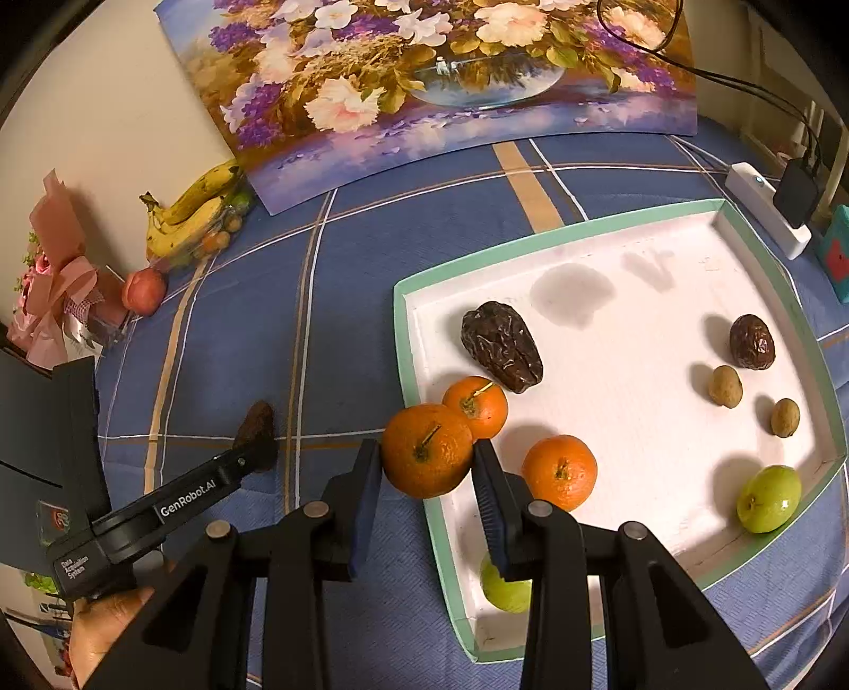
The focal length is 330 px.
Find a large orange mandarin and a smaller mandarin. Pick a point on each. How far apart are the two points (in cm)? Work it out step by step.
Large orange mandarin: at (427, 448), depth ≈ 11.2 cm
Smaller mandarin: at (477, 406), depth ≈ 16.2 cm
Gap across the image ≈ 2.7 cm
Depth gap = 16.2 - 11.2 = 5.0 cm
Straight-line distance = sqrt(gap across the image^2 + depth gap^2) = sqrt(2.7^2 + 5.0^2) = 5.7 cm
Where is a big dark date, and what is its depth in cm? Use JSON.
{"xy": [501, 347], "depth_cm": 17.3}
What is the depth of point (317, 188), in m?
0.344
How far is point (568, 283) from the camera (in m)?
0.204
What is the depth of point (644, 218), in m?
0.181
